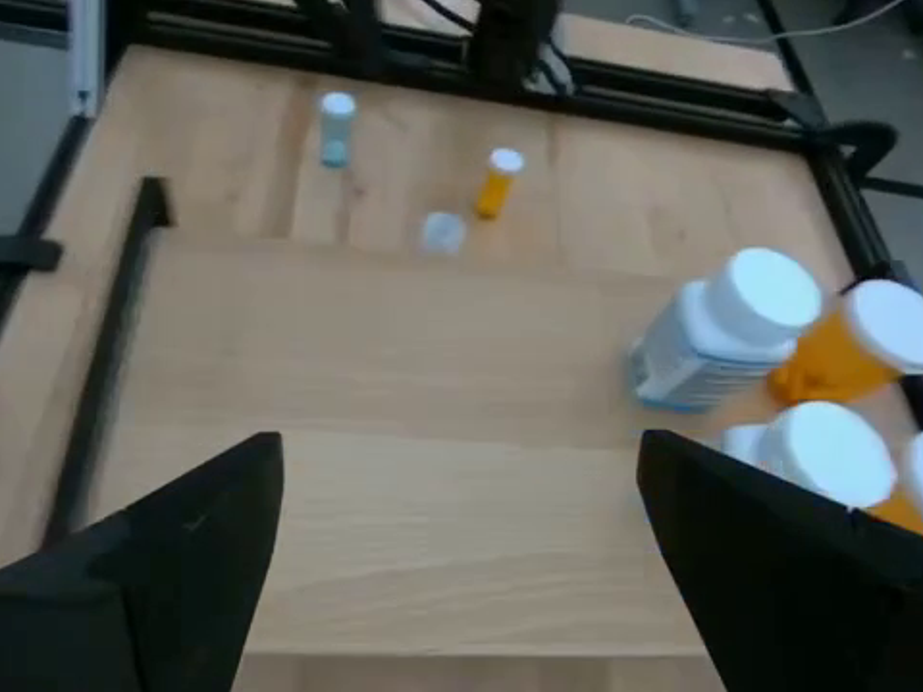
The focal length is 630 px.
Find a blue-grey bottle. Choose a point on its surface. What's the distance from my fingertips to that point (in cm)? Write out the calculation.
Where the fingertips would meet: pixel (458, 453), depth ≈ 10.9 cm
Blue-grey bottle: pixel (336, 130), depth ≈ 52.4 cm
Forward = object depth - fingertip depth = 52.4 - 10.9 = 41.5 cm
Right of the fingertips ≈ -6.2 cm
Down from the fingertips ≈ -20.1 cm
Total distance = √(forward² + right² + down²) = √(41.5² + (-6.2)² + (-20.1)²) = 46.5 cm
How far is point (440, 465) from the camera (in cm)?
27.2
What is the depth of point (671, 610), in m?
0.26
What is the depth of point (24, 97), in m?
1.66
